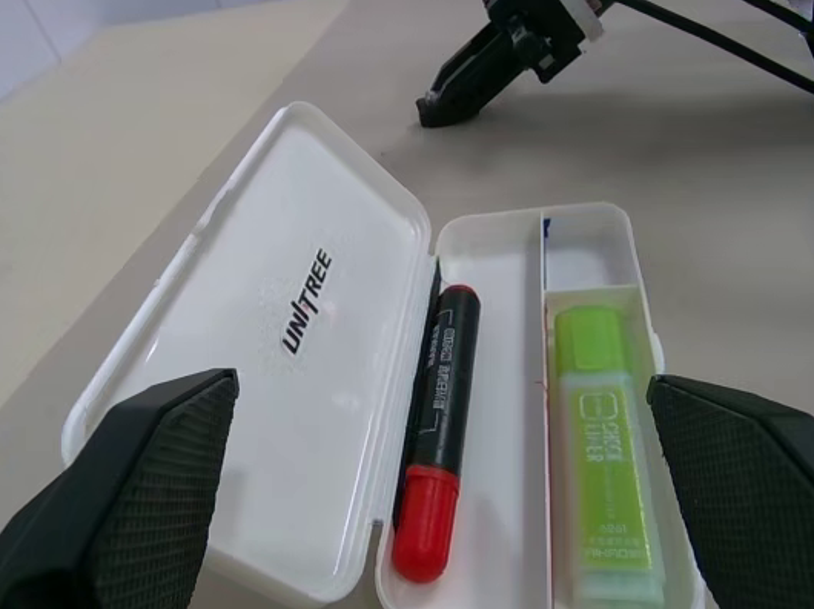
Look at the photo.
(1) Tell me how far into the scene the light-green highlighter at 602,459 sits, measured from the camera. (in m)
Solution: approx. 0.198m
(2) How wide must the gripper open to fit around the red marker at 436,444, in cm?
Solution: approx. 2.1cm
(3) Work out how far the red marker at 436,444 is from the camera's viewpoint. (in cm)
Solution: approx. 20.5cm
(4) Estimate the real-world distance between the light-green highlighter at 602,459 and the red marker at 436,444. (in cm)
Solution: approx. 5.5cm
